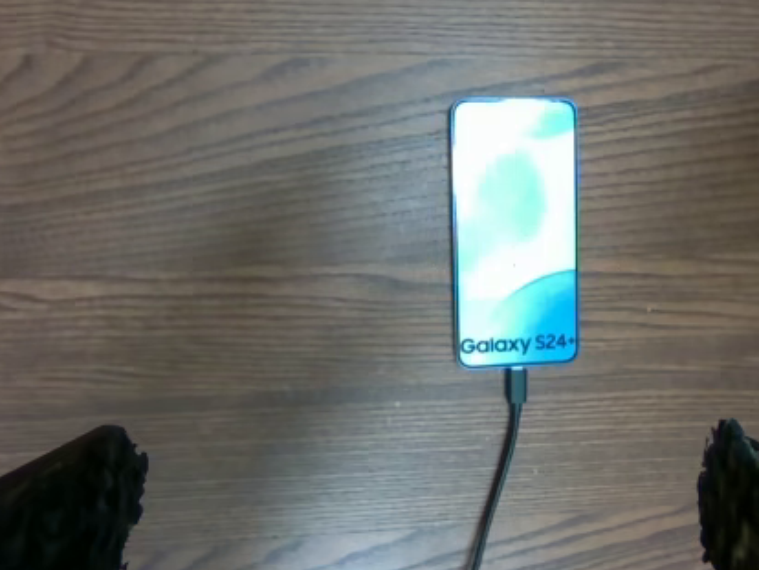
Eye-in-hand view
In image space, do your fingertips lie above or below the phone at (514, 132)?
The fingertips appear below the phone at (514, 132) in the frame.
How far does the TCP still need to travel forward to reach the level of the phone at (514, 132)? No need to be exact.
Something like 0.27 m.
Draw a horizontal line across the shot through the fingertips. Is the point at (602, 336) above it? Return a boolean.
True.
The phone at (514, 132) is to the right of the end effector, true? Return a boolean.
true
